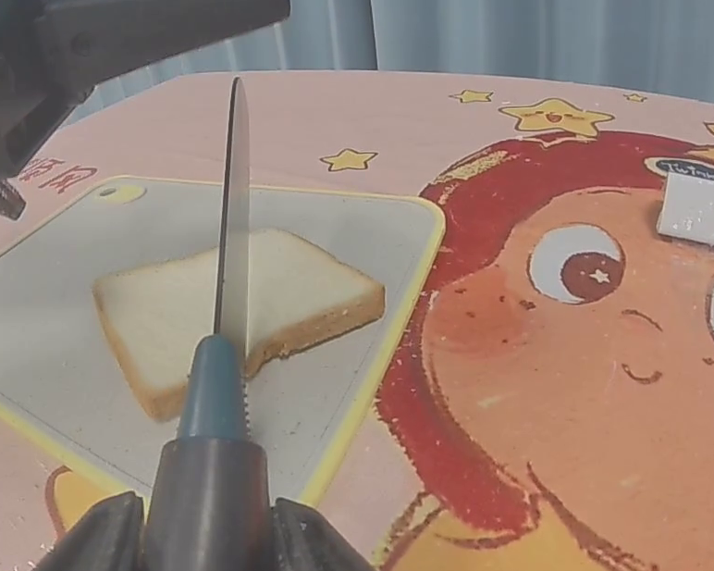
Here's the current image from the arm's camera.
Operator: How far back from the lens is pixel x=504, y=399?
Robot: 0.163 m
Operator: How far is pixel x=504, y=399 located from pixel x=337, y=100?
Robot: 0.349 m
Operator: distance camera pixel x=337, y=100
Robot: 0.435 m
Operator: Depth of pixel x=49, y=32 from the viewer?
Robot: 0.106 m
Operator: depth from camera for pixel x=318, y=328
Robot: 0.180 m
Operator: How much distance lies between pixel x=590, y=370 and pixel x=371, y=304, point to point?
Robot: 0.083 m
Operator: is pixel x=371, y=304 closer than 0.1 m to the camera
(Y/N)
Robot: N
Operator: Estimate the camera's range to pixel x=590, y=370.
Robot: 0.170 m
